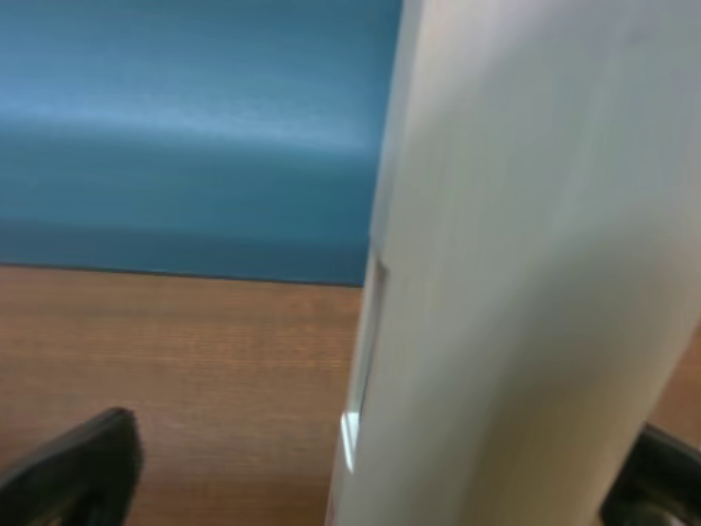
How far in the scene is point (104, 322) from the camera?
0.327 m

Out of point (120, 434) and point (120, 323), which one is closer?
point (120, 434)

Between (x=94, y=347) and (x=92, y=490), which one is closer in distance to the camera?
(x=92, y=490)

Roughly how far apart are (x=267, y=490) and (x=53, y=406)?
0.134 meters

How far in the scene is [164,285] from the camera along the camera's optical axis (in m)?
0.358

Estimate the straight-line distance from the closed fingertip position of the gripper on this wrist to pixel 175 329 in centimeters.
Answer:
26.0

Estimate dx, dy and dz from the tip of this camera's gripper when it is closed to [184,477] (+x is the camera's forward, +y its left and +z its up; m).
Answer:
(0.154, 0.090, -0.082)

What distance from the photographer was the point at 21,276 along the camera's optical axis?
1.148ft

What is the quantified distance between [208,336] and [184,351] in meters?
0.018

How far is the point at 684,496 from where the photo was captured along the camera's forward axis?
7.0cm

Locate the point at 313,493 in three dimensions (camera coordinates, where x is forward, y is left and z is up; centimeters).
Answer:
(25.5, 2.0, -12.3)

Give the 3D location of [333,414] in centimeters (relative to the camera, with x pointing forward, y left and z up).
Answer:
(29.3, 1.0, -9.3)

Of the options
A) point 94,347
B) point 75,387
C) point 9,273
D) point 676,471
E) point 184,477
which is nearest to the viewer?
point 676,471

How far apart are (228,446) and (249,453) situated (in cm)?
1.2

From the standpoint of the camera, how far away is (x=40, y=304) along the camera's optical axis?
332mm

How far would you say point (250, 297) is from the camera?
0.360 metres

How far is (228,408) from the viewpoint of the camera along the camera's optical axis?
288 mm

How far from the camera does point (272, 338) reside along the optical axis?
332 millimetres

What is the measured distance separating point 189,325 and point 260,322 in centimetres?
4.8

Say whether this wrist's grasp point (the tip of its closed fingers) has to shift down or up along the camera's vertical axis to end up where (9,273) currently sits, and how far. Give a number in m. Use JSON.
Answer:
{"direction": "up", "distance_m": 0.023}

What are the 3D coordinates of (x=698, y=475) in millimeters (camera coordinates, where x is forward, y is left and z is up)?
(70, -53, -32)

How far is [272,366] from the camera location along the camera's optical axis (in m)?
0.315

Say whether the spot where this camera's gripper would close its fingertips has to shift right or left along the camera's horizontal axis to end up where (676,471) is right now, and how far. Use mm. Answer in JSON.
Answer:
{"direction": "right", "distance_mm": 48}

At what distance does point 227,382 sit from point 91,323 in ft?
0.346

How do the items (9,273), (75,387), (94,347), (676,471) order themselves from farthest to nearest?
(9,273)
(94,347)
(75,387)
(676,471)

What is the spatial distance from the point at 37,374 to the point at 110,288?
7.9 cm

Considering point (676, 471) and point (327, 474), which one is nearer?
point (676, 471)
